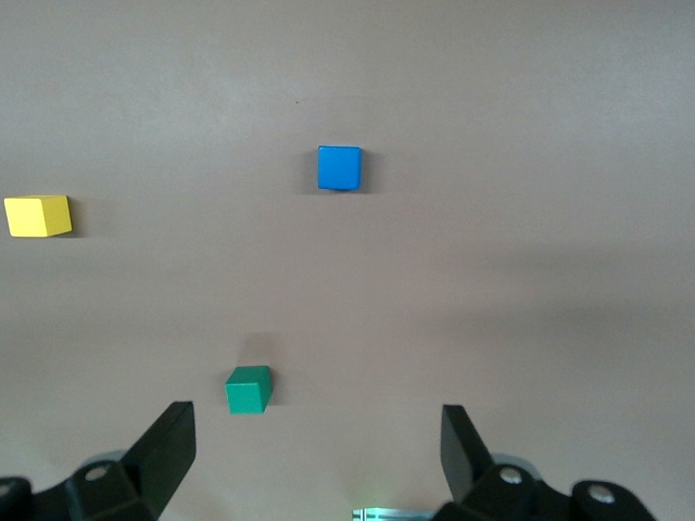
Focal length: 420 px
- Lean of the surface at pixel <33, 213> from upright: 80°
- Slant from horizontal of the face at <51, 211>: 90°
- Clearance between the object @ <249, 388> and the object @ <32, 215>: 29.5 centimeters
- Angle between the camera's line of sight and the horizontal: 75°
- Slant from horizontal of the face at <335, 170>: 1°
